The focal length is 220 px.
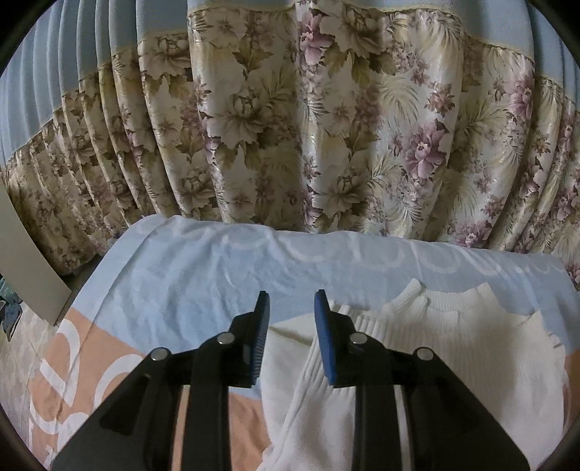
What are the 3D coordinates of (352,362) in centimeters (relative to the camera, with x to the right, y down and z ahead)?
(2.2, 4.5, 6.8)

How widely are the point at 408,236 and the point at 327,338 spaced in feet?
1.508

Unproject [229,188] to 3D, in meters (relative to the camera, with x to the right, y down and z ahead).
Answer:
(-0.136, -0.108, 0.475)

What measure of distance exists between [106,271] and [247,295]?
0.842ft

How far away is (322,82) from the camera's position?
32.8 cm

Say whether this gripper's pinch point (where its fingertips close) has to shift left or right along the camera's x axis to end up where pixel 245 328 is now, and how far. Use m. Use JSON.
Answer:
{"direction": "left", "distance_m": 0.018}

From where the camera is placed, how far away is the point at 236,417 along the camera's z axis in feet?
0.499

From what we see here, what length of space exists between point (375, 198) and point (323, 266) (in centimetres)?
33.3

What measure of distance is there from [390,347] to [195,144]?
589 mm

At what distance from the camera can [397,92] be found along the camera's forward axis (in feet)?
1.114

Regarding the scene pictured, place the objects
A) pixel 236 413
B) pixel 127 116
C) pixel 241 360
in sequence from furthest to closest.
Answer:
pixel 127 116
pixel 236 413
pixel 241 360

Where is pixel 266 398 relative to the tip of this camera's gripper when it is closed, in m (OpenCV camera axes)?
(-0.020, 0.103, 0.024)

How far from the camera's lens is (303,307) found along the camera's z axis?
0.796 ft

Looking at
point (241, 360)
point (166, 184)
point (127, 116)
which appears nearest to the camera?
point (241, 360)

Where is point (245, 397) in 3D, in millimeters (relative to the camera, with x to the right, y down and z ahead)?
(-42, 152, 169)

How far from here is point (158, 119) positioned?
0.406 metres

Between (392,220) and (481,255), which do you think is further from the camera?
(392,220)

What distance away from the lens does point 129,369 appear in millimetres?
173

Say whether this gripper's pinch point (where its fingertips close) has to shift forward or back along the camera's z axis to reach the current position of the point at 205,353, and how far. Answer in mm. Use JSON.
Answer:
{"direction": "back", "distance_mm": 64}

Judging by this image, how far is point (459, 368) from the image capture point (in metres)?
0.151

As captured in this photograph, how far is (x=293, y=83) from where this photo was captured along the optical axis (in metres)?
0.402

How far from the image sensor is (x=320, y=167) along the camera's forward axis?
454 millimetres

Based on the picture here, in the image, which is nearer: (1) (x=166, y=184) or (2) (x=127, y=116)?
(2) (x=127, y=116)

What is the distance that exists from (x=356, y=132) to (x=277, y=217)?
32.7 centimetres

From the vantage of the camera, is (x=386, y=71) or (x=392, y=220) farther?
(x=392, y=220)

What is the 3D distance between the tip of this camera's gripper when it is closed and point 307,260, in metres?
0.166

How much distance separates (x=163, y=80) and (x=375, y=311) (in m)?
0.602
